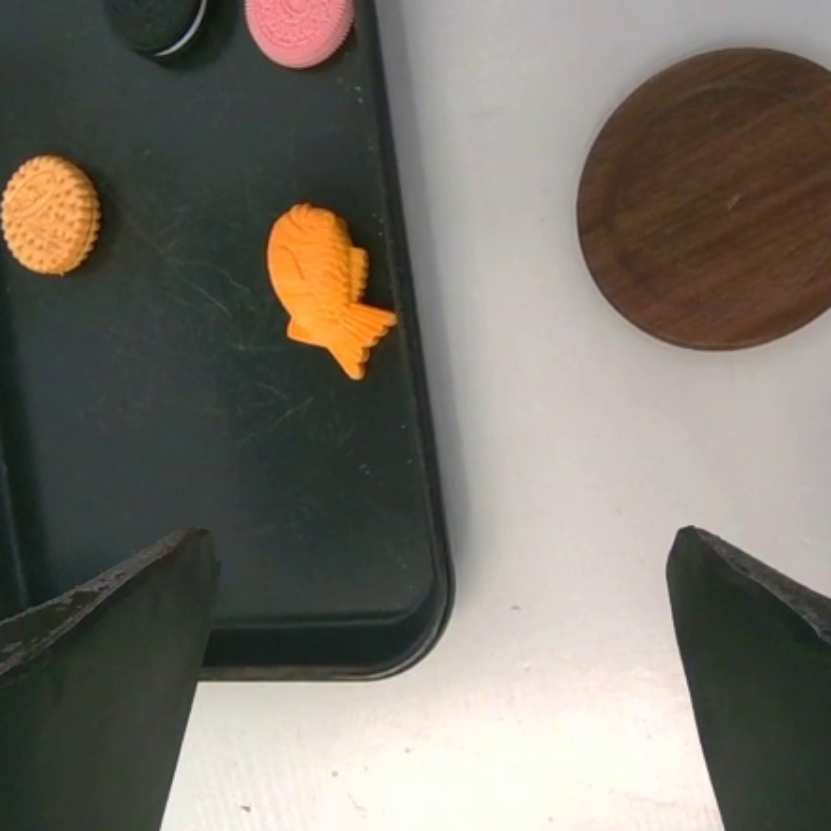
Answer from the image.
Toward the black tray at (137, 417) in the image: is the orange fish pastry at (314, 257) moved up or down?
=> down
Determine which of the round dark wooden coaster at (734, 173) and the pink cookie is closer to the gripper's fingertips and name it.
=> the round dark wooden coaster
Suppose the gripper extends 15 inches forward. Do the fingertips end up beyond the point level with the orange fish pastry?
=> yes
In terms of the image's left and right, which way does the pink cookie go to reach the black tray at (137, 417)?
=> left
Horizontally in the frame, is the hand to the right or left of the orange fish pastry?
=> right
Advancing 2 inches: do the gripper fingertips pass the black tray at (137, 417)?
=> no
